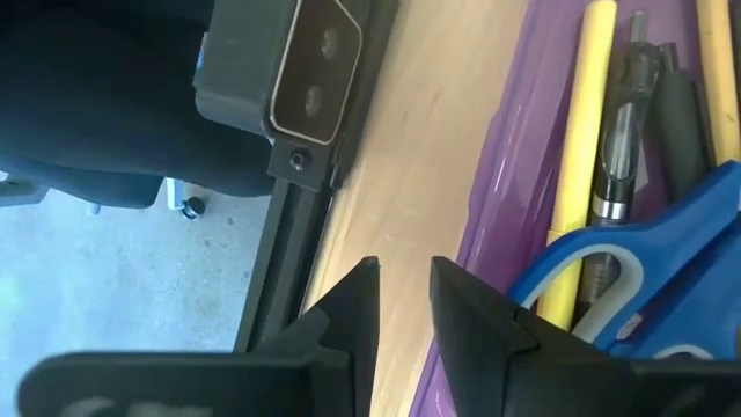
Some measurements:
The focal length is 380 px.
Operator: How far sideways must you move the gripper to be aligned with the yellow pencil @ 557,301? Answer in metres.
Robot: 0.042 metres right
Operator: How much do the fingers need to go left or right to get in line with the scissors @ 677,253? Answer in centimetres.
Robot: 6.8 centimetres right
